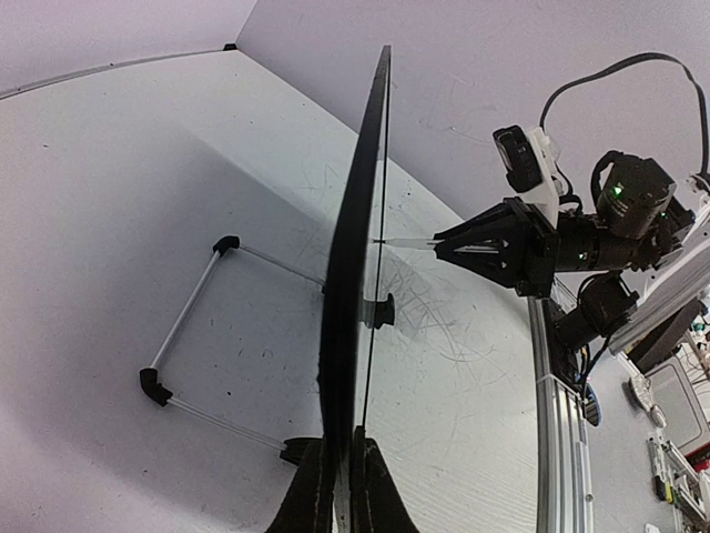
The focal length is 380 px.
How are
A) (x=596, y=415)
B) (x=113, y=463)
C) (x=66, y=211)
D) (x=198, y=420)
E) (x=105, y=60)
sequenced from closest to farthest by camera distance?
(x=113, y=463)
(x=198, y=420)
(x=66, y=211)
(x=105, y=60)
(x=596, y=415)

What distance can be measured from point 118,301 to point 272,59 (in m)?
0.600

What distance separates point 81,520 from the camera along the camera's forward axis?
0.132 meters

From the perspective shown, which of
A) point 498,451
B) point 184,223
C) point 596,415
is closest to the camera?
point 184,223

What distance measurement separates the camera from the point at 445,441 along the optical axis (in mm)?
309

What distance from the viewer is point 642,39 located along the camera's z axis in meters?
0.425

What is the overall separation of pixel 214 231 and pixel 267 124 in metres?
0.237

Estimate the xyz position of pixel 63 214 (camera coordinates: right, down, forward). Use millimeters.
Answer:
(-222, -36, 239)

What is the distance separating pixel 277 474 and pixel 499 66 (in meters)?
0.647

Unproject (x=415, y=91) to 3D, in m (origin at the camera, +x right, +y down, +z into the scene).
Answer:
(0.123, -0.297, 0.615)

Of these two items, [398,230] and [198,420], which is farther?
[398,230]

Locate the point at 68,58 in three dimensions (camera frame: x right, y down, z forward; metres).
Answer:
(-0.345, -0.251, 0.335)

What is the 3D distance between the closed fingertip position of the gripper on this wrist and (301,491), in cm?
2.9

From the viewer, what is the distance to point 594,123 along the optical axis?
1.756 feet

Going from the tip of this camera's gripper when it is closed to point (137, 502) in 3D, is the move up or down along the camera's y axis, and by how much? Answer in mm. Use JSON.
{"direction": "down", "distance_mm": 83}

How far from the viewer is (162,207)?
0.304 meters

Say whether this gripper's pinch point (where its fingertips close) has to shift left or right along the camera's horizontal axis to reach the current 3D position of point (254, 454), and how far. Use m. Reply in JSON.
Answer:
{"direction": "left", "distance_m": 0.059}

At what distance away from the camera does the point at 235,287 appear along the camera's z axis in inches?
11.70

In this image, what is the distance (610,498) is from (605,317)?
0.902ft

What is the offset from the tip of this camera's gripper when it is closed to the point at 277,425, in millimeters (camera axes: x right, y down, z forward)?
(-47, 62, 146)

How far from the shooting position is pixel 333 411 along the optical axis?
66mm

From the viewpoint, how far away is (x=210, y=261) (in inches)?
11.79

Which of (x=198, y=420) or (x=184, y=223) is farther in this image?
(x=184, y=223)

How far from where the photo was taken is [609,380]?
2.020 ft

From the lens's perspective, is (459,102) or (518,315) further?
(459,102)

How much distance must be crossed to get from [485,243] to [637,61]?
505 mm

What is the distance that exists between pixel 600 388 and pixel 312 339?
0.597 meters
